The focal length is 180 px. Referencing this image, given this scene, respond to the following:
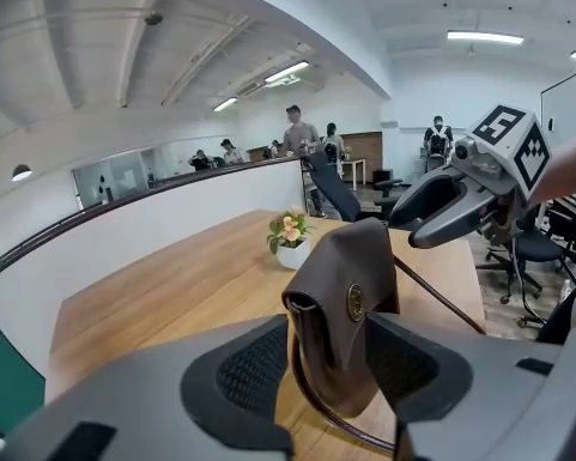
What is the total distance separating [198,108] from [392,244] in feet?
23.525

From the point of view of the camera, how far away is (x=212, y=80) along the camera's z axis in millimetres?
4164

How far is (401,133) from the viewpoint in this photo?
3.281 metres

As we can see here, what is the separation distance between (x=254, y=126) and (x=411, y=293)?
696.6 cm

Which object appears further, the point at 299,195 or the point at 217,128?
the point at 217,128

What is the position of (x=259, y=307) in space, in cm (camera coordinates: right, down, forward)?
(-6.2, 15.7, 36.2)

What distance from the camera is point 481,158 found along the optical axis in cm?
11.6

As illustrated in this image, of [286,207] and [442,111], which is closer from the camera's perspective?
[286,207]

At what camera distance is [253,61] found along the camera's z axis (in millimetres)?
3387

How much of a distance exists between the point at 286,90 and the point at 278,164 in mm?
5276

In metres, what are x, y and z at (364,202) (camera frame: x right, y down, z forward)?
(1.530, -0.558, 3.379)

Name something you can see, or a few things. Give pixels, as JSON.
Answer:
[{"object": "bag", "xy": [341, 317]}]

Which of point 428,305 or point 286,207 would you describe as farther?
point 286,207

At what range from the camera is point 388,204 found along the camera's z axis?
46.11 inches

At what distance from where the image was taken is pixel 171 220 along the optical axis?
74.8 cm

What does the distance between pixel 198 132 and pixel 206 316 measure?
22.551 feet

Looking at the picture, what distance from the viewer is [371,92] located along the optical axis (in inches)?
133.62

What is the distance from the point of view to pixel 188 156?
561.0 centimetres
